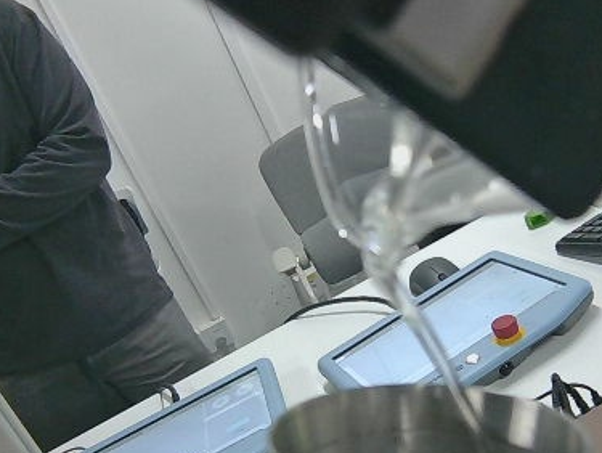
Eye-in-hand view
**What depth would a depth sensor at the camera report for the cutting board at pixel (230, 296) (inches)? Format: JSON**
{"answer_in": null}

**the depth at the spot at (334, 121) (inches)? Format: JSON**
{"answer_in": 5.5}

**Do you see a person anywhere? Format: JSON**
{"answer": true}

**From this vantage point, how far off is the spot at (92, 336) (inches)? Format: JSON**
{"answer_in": 54.6}

